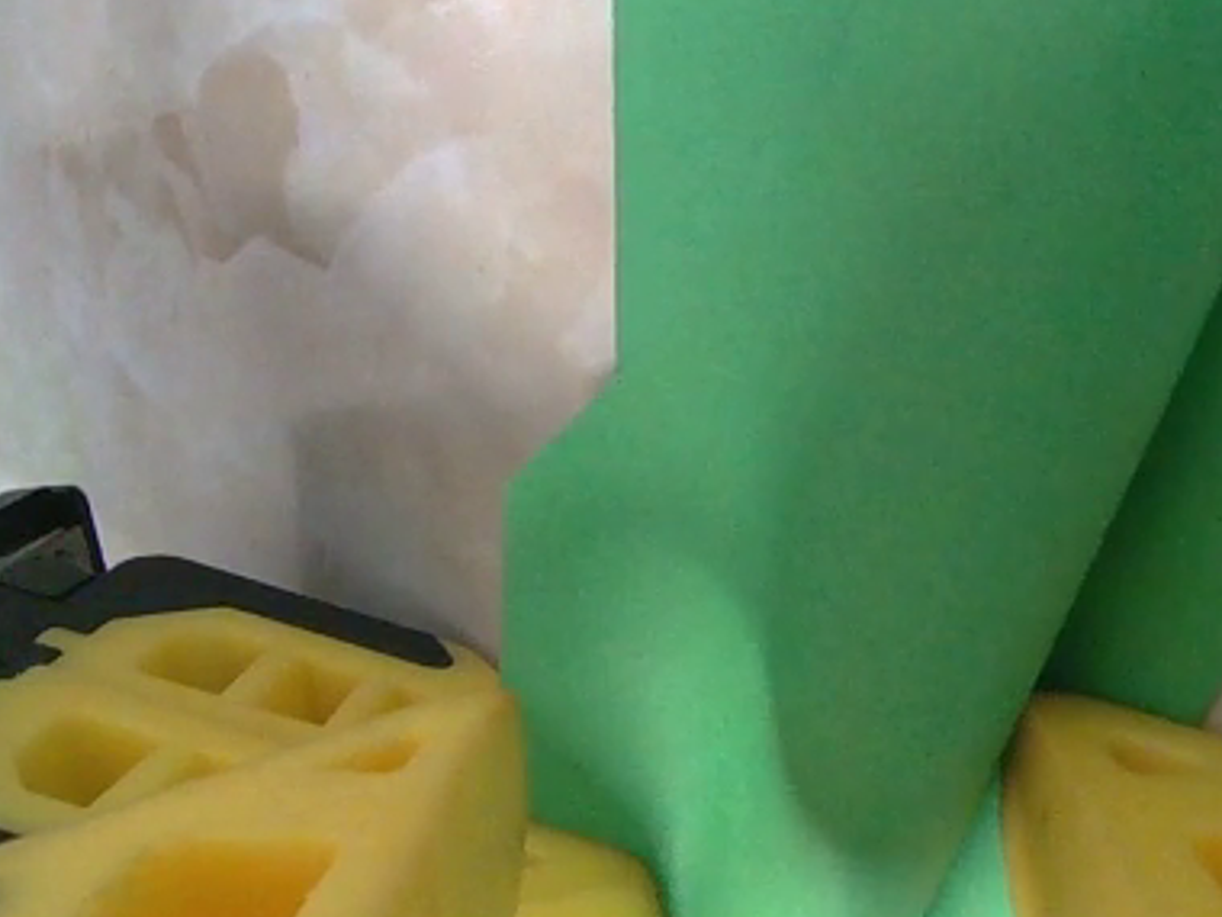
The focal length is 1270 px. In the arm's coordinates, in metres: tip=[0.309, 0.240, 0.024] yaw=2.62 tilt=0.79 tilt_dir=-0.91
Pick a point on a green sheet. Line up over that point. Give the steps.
Green sheet: at (975, 30)
Going straight down, the gripper lands at: (797, 738)
Offset right in the picture ~ 0.014 m
Offset up in the picture ~ 0.053 m
Picture right, in the arm's axes = (cos(yaw), sin(yaw)) = (cos(2.62), sin(2.62)) = (-0.867, 0.498)
Picture up, in the arm's axes = (-sin(yaw), cos(yaw)) = (-0.498, -0.867)
Move = offset right * picture right + offset up * picture up = 0.014 * (-0.867, 0.498) + 0.053 * (-0.498, -0.867) = (-0.039, -0.039) m
New position = tip + move = (0.309, 0.240) + (-0.039, -0.039) = (0.270, 0.201) m
Distance to move = sqrt((-0.039)**2 + (-0.039)**2) = 0.055 m
Lined up to begin with (within 0.02 m)? 0.055 >= 0.02, so no
